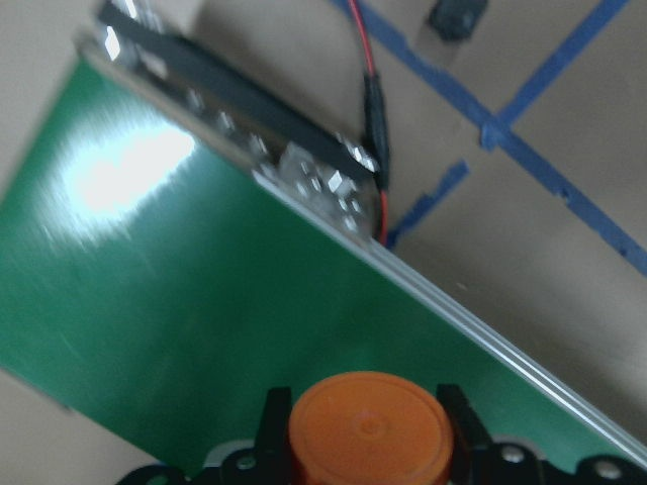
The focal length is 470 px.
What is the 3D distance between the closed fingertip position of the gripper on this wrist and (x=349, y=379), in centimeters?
2.1

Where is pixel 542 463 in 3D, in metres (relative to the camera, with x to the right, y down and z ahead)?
(0.052, 0.053, 0.112)

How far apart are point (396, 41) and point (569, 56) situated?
79 mm

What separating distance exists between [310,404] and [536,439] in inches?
4.67

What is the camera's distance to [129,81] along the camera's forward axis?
16.1cm

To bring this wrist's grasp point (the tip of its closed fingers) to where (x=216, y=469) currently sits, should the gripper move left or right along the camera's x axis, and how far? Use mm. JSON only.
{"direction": "left", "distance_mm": 38}

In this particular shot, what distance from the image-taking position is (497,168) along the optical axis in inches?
9.20

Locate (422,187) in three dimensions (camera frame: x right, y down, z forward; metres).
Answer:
(0.049, -0.029, 0.240)

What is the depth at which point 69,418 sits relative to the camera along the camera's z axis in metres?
0.324

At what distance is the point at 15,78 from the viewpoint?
23.0cm

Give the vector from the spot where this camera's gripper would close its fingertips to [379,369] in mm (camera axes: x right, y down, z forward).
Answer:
(10, -6, 33)

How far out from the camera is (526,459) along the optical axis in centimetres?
10.8

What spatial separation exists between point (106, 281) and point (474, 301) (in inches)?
7.36

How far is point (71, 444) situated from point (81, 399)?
0.506 feet

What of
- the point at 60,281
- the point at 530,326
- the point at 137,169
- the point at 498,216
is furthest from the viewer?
the point at 530,326

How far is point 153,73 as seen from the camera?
0.188 m

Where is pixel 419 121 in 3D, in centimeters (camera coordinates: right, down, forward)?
(4.5, -6.0, 22.8)

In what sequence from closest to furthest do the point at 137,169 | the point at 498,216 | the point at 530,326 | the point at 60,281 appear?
the point at 137,169
the point at 60,281
the point at 498,216
the point at 530,326

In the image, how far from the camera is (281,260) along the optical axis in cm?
18.0

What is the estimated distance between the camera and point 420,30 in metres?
0.213

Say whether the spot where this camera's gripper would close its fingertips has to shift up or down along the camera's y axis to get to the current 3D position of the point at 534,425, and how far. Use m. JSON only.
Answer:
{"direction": "down", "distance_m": 0.019}

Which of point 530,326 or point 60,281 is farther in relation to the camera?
point 530,326

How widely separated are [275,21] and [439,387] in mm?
169

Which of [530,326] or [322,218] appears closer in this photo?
[322,218]

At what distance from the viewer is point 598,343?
264 mm

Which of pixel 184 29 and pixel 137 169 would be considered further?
pixel 184 29

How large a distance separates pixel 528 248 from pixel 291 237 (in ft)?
0.457
